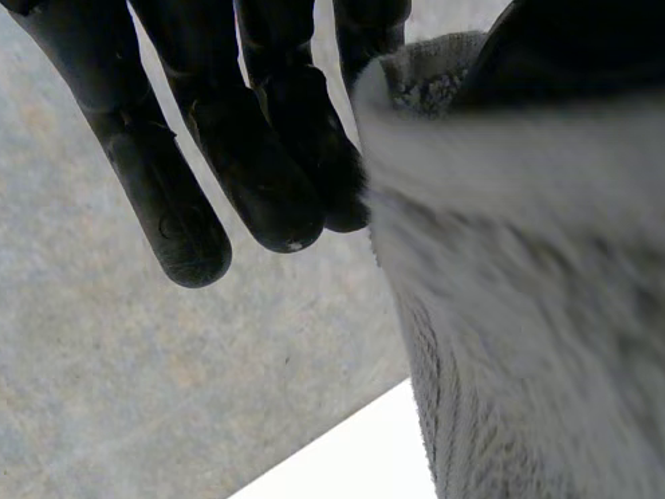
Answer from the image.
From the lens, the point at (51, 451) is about 0.531m away.
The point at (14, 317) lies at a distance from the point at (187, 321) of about 0.162m.
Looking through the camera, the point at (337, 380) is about 0.618m away.
